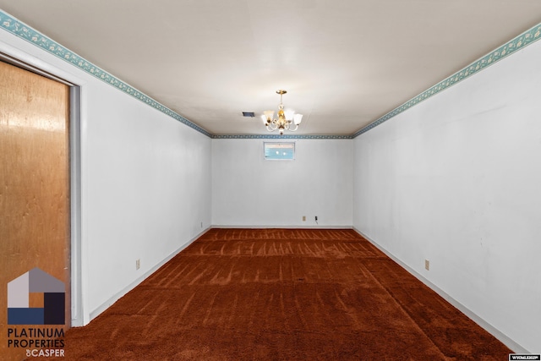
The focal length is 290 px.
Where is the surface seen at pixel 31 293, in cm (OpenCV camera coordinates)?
(-189, 90, 231)

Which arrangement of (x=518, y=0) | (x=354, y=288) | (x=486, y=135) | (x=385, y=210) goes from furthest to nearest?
1. (x=385, y=210)
2. (x=354, y=288)
3. (x=486, y=135)
4. (x=518, y=0)

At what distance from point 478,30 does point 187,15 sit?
83.2 inches

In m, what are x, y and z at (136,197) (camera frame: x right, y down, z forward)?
(-1.73, 0.22, 3.75)

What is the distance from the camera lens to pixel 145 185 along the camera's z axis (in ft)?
13.2

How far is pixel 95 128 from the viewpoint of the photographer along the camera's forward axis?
2.93 metres

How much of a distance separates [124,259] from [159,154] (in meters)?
1.68

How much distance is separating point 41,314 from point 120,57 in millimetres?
2326

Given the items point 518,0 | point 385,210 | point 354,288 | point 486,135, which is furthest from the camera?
point 385,210

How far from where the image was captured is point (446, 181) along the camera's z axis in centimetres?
332

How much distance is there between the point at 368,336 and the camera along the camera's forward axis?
257cm

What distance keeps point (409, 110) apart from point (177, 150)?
390cm

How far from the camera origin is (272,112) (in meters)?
3.90

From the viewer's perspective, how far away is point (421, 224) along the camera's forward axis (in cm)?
391

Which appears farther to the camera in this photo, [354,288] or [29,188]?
[354,288]

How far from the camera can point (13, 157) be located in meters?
2.13

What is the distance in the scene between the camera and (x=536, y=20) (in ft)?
6.69

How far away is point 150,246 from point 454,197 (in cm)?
393

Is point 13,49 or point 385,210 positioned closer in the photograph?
point 13,49

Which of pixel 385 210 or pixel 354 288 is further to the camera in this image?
pixel 385 210

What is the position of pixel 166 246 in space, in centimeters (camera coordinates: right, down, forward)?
(-171, 108, 476)

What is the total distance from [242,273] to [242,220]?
3680 mm

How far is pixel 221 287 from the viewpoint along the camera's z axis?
3742 millimetres
